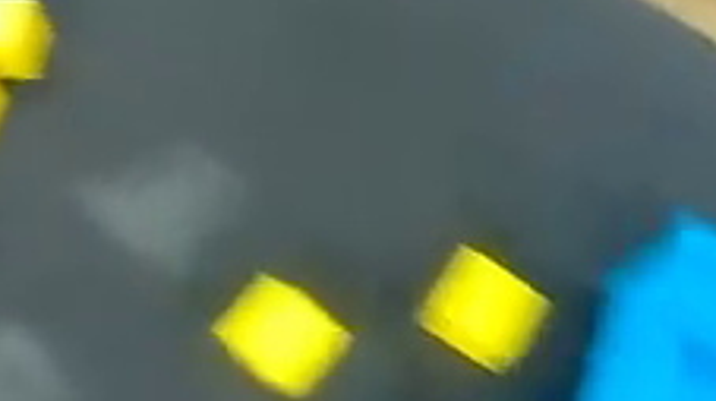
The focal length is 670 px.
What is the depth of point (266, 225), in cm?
28.8
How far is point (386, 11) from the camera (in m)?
0.327
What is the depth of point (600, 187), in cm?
30.7
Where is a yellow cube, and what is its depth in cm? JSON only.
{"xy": [275, 329], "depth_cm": 24.6}
